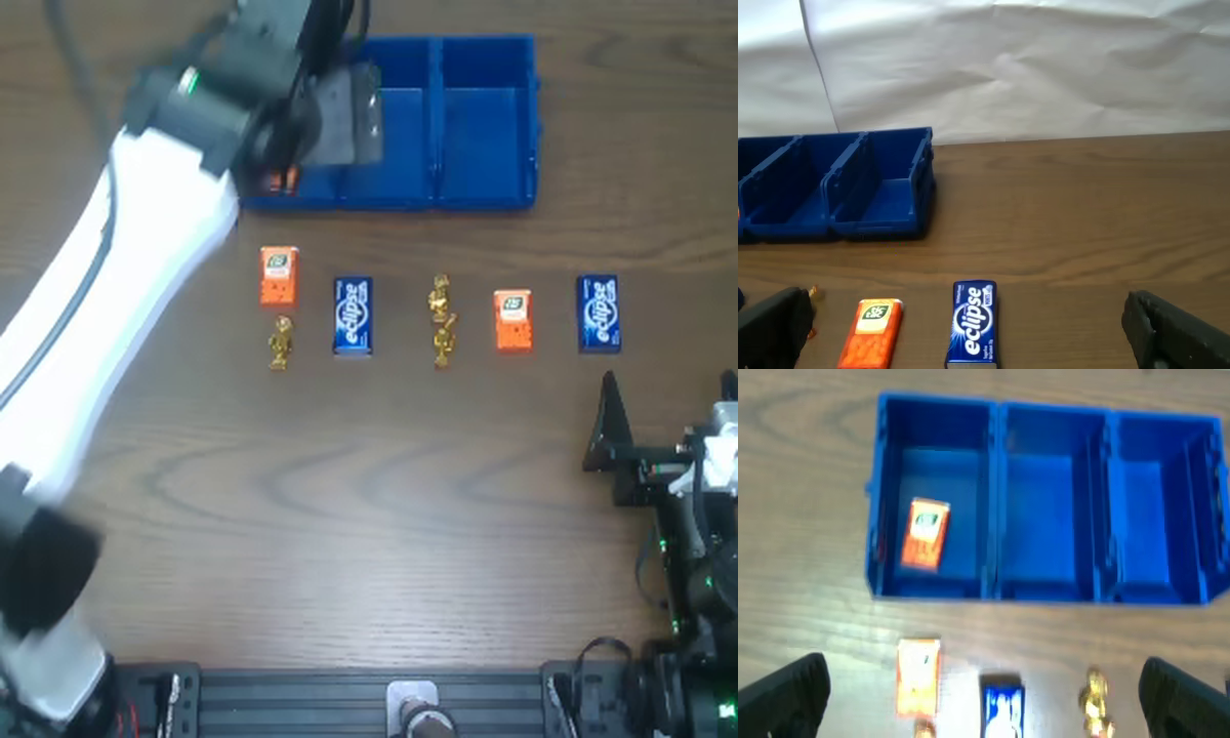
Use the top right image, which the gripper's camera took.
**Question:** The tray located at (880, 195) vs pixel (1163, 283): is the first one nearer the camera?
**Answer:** no

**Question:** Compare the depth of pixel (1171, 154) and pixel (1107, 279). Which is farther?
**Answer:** pixel (1171, 154)

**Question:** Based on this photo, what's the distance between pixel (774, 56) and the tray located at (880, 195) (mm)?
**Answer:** 304

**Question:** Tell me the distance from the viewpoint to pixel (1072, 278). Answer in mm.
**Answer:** 329

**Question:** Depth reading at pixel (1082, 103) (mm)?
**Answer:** 581

